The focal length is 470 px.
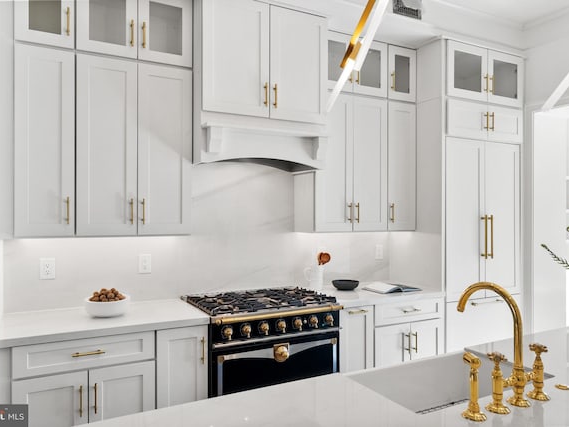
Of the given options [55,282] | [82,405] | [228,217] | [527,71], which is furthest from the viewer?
[527,71]

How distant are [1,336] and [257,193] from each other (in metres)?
1.72

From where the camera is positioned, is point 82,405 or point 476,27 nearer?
point 82,405

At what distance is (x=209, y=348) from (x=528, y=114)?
3.02 metres

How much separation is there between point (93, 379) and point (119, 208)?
0.87 metres

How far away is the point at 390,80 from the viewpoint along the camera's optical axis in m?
3.42

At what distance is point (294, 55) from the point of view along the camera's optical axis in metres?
2.89

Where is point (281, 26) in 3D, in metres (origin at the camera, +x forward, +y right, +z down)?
(2.84, -0.02, -1.14)

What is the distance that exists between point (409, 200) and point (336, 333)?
1.27 m

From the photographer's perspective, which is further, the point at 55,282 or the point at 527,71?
the point at 527,71

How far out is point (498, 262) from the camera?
3.57m

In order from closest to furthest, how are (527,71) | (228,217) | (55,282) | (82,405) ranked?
(82,405) < (55,282) < (228,217) < (527,71)

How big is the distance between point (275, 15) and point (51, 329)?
6.95 ft

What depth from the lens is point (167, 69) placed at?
2.63 m

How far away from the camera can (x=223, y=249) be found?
10.1 ft

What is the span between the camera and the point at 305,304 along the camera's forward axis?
2.67m

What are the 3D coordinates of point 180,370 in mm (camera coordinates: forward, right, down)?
(2351, -525, 793)

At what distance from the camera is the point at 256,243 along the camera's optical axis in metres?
3.21

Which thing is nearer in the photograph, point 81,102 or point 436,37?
point 81,102

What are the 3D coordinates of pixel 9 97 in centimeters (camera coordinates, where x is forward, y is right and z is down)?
(226, -134, -56)

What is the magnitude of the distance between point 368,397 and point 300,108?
197 cm

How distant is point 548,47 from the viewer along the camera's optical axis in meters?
3.58

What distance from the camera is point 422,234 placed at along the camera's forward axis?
11.4ft
